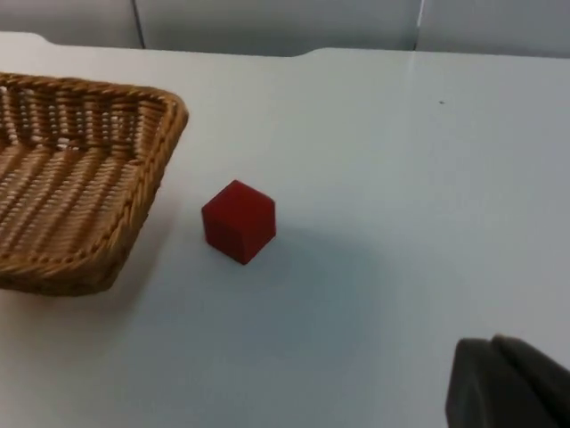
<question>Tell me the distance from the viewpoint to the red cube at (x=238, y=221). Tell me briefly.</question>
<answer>The range from the camera to the red cube at (x=238, y=221) is 0.487m.</answer>
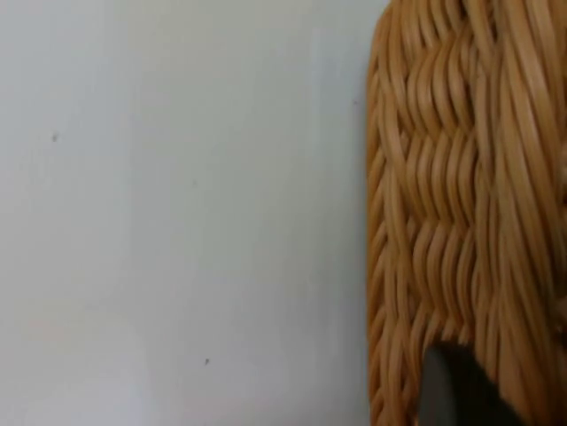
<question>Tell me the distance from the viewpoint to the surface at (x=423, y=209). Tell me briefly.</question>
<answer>The range from the camera to the surface at (x=423, y=209) is 0.146m.</answer>
